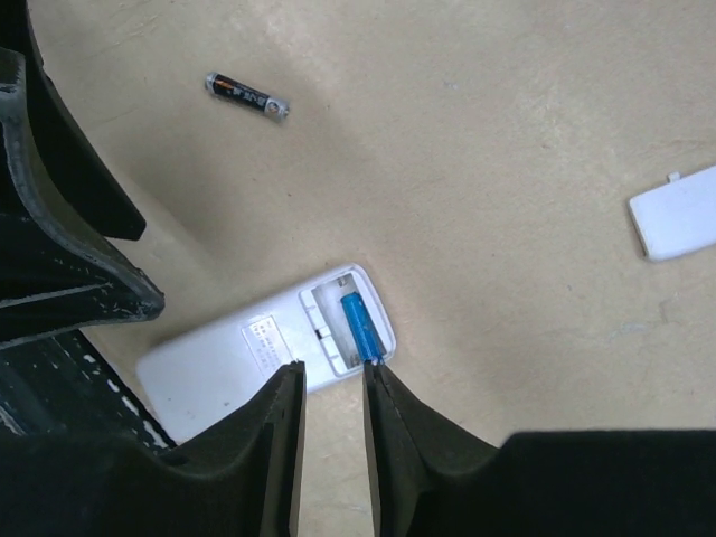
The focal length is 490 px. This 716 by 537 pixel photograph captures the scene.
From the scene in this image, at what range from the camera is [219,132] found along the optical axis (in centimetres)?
24.8

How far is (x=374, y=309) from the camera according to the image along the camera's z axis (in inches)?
9.55

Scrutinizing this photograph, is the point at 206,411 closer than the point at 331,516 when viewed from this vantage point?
Yes

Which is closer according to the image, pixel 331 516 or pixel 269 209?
pixel 269 209

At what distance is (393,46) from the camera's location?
238 mm

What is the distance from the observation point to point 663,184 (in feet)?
0.789

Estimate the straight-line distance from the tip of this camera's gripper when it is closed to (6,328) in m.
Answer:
0.113

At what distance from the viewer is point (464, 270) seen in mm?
251

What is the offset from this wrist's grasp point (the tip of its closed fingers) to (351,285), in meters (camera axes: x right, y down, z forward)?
(0.004, -0.020, 0.097)

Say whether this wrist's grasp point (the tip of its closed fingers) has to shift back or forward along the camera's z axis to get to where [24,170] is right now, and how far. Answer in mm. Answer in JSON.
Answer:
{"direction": "back", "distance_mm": 36}

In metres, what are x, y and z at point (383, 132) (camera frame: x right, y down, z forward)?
(0.012, -0.068, 0.244)

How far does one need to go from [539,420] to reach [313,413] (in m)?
0.122

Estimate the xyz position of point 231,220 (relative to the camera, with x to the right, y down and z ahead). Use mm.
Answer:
(-67, -25, 254)

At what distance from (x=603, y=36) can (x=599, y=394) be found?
178 mm

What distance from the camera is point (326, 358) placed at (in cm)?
24.5

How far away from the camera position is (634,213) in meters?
0.239

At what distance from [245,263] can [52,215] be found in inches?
5.09

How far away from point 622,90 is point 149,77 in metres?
0.234

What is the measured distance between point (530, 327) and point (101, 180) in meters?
0.213

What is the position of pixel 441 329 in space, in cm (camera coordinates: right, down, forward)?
(4.3, 3.2, 25.6)

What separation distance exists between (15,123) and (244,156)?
0.497 ft

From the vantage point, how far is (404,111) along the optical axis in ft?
0.793

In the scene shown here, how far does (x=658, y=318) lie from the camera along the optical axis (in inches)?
9.84

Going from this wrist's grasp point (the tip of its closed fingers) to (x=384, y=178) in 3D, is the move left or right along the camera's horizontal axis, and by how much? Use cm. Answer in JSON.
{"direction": "right", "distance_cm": 2.0}

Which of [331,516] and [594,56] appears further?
[331,516]
